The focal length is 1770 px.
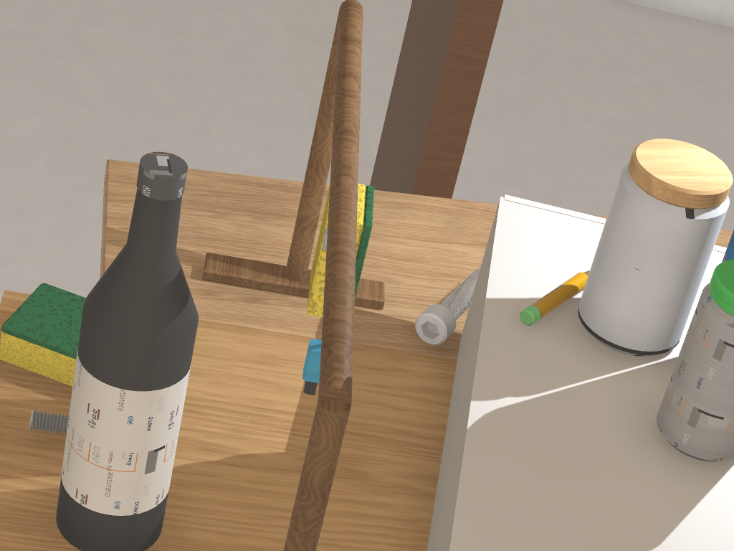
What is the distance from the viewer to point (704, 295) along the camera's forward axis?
117.8 cm

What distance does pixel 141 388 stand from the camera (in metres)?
1.157

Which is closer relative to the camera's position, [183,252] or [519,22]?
[183,252]

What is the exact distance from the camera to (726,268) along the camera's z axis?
1.176m

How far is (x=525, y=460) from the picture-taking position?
46.57 inches

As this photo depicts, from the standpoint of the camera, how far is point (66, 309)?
1409mm

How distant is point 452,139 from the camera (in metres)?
2.780

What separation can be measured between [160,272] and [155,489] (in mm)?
175

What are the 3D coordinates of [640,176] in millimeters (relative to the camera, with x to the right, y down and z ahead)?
(191, -70, 1242)

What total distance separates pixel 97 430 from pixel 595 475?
1.094ft

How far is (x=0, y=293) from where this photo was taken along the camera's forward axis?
9.508 feet

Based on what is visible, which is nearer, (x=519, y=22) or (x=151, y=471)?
(x=151, y=471)

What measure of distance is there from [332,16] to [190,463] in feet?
8.986

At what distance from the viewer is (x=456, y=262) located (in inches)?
64.78

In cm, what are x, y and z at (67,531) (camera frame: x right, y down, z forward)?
(-21.0, 17.9, 124.2)

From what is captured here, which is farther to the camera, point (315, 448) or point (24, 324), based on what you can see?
point (24, 324)

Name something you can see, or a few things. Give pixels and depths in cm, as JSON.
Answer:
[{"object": "marker", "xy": [554, 298], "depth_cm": 133.0}, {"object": "jar", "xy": [655, 247], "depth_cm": 125.0}]

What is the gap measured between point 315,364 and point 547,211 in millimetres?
419
